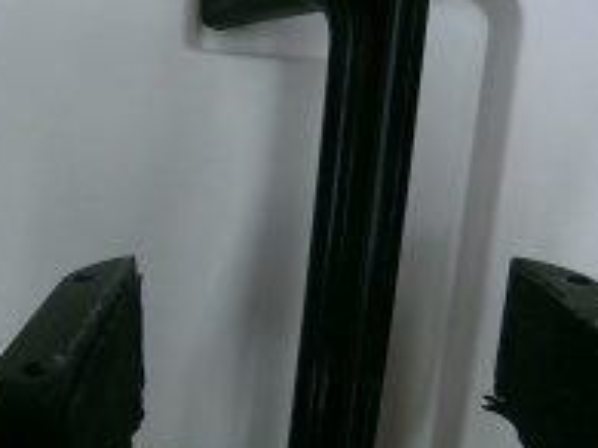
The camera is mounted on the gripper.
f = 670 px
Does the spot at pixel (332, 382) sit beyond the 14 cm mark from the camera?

nope

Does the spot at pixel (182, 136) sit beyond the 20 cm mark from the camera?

nope

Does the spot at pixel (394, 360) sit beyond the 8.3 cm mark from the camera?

yep

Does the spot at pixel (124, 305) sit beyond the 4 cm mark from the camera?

yep

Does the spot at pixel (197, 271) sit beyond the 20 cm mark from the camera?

nope

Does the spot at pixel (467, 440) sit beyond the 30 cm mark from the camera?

nope

